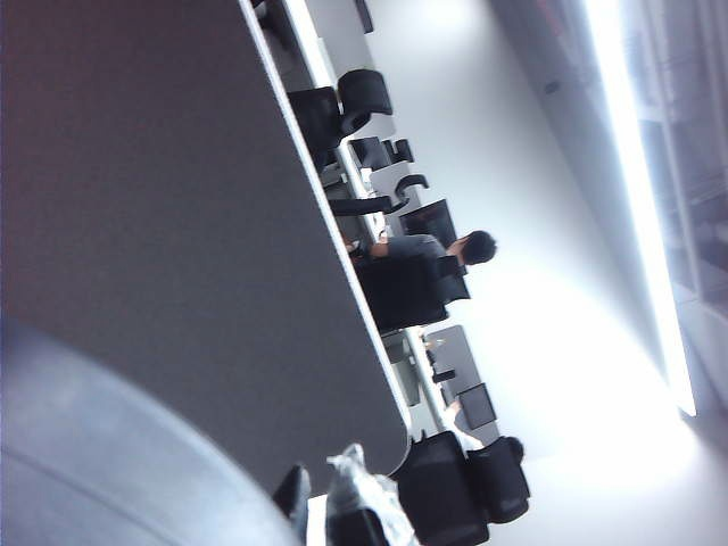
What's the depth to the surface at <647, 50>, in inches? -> Somewhere near 135.2 inches.
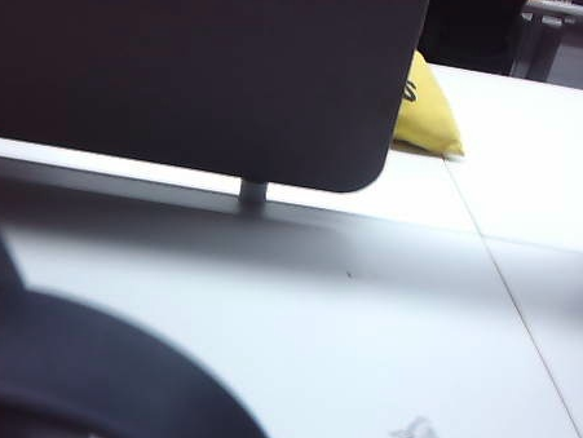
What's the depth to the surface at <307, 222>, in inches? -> Somewhere near 19.1 inches.
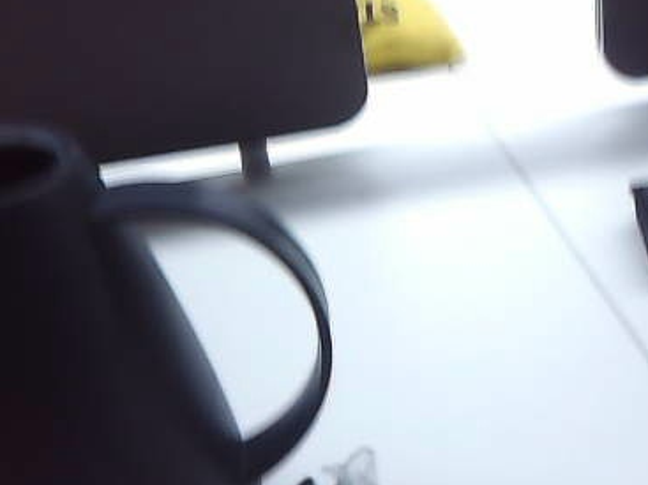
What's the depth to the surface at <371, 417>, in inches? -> Somewhere near 15.0 inches.
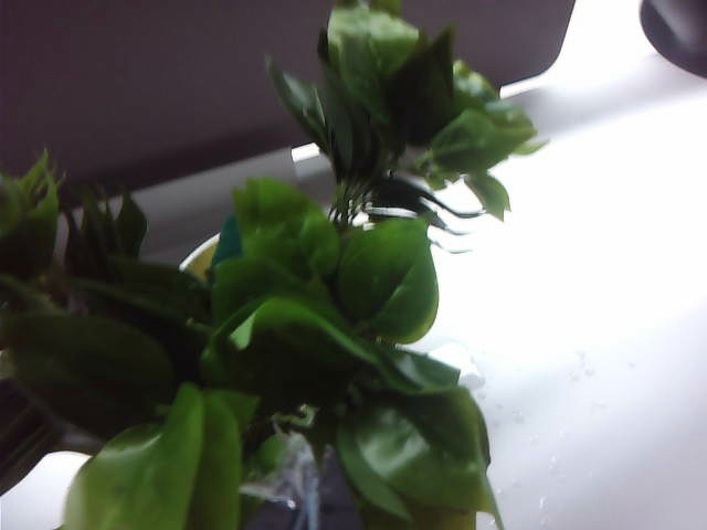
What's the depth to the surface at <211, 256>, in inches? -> Somewhere near 13.9 inches.
